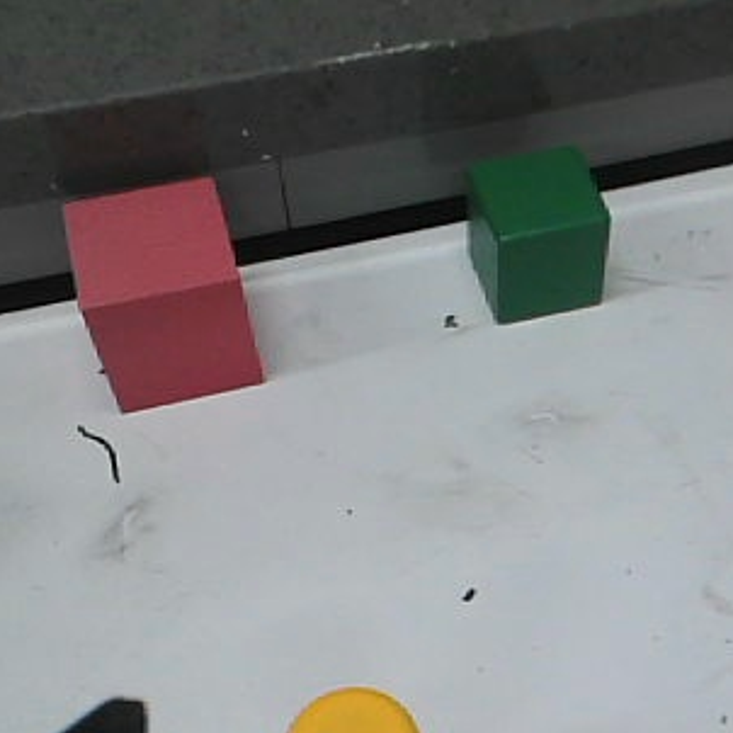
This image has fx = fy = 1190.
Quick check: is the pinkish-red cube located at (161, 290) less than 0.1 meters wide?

Yes.

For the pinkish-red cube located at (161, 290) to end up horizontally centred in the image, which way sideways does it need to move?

Right.

